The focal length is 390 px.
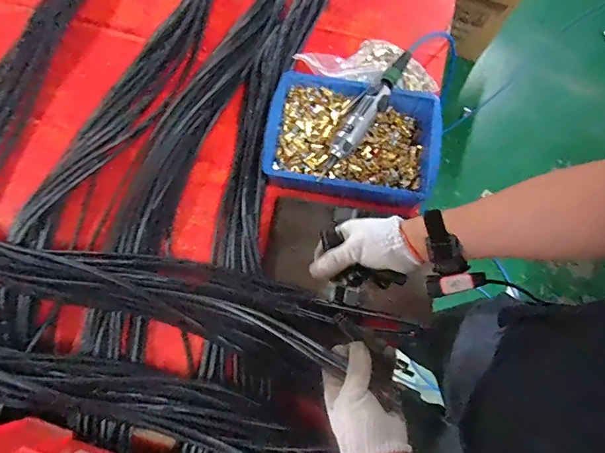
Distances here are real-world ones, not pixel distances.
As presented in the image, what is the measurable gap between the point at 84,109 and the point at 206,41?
28.1cm

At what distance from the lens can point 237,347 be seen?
0.633 meters

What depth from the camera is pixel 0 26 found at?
851 mm

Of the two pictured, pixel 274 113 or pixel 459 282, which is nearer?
pixel 459 282

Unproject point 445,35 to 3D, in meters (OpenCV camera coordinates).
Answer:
(0.303, -0.404, 0.825)

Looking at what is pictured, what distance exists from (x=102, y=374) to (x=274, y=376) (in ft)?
0.835

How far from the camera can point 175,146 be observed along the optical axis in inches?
30.65

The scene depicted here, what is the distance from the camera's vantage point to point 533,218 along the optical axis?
0.461 meters

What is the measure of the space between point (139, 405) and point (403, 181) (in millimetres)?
552

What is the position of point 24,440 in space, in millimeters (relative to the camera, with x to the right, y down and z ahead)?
(-353, 273, 513)

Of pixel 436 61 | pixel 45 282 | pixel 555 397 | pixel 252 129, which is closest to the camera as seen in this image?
pixel 555 397

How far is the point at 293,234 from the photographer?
71.2 cm

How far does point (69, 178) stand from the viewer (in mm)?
728

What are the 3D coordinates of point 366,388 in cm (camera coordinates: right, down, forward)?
(7.5, 18.9, 45.6)

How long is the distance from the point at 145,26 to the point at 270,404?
0.782 m

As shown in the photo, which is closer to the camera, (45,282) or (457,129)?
(45,282)

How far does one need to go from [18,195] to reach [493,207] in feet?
2.627

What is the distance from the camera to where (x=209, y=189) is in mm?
749

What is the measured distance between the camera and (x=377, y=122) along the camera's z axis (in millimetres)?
753

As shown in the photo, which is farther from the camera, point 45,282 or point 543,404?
point 45,282

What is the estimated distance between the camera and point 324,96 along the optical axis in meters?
0.717

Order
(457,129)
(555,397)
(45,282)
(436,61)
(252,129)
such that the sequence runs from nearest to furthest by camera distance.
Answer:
(555,397), (45,282), (252,129), (436,61), (457,129)

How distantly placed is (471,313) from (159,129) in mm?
667
